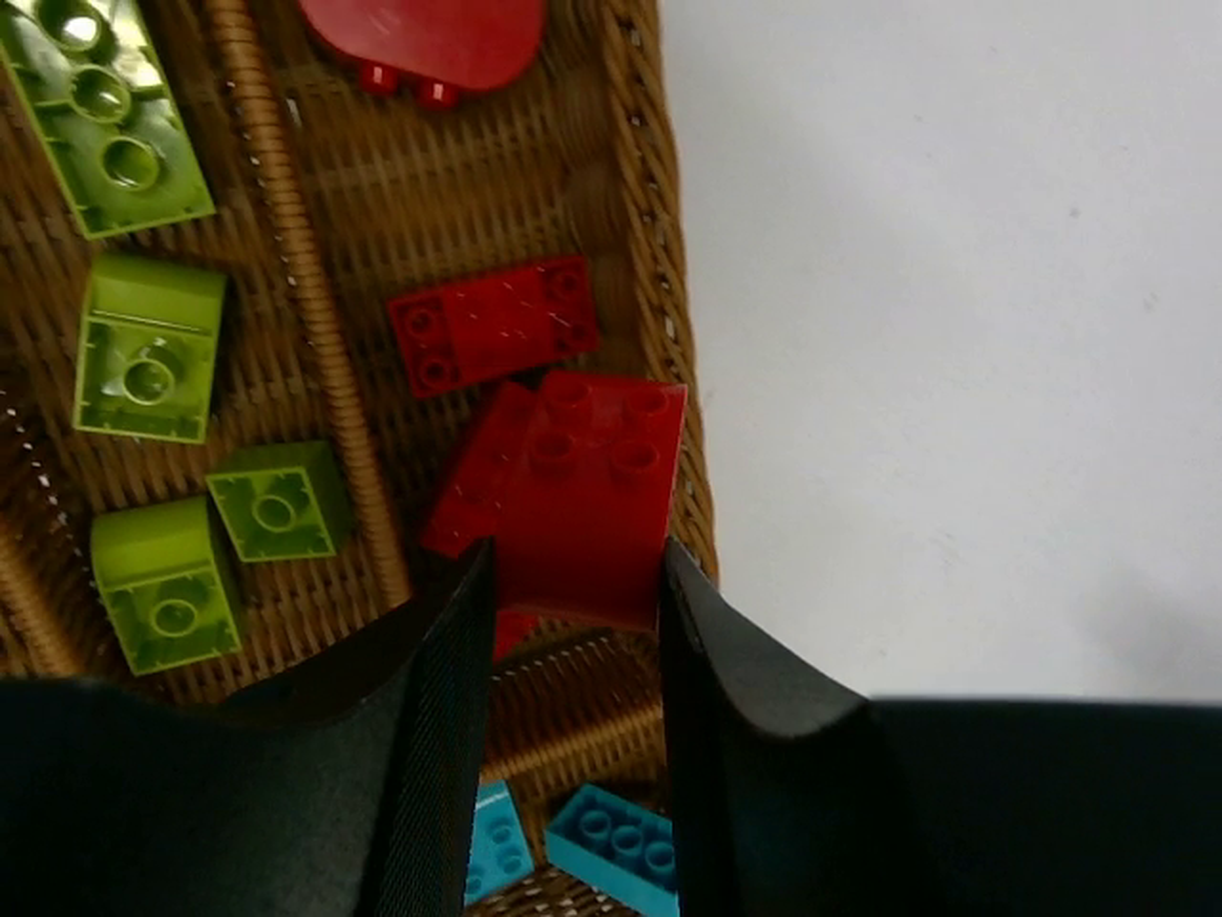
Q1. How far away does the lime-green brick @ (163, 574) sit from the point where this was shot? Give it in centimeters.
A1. 22.2 cm

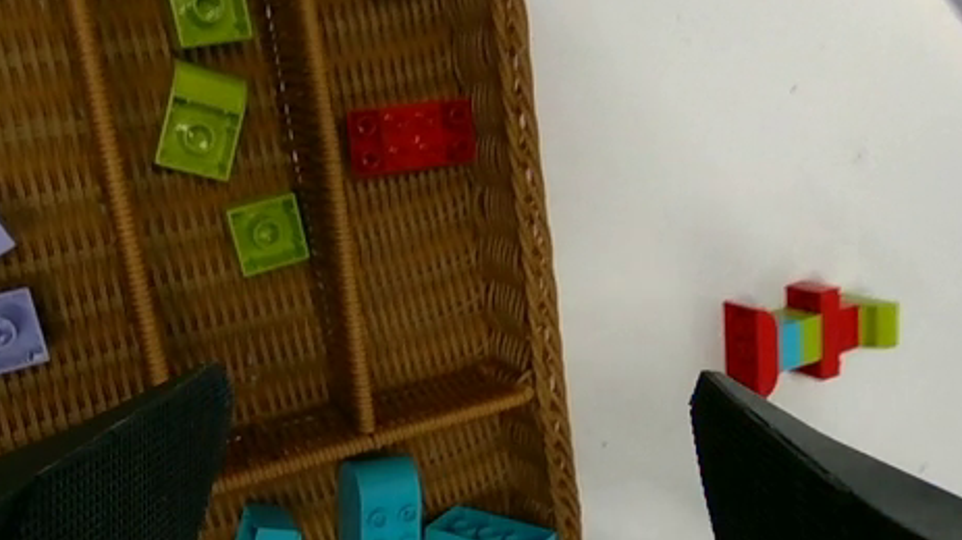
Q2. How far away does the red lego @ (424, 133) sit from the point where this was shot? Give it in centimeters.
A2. 40.5 cm

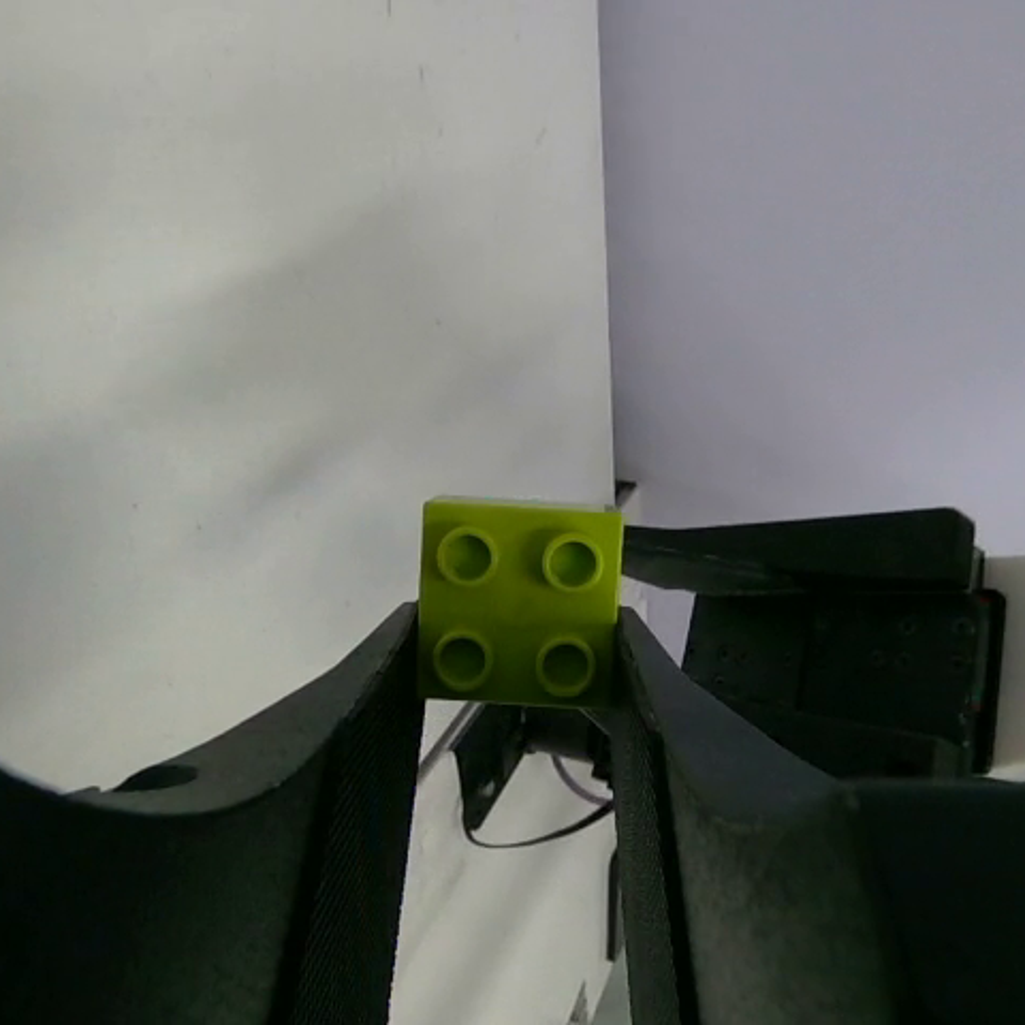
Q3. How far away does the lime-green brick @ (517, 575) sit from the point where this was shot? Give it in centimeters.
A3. 13.2 cm

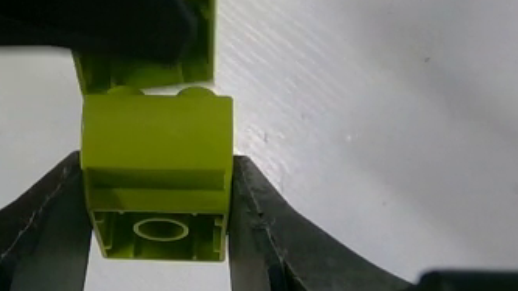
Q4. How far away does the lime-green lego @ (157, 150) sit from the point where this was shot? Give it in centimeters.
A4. 12.4 cm

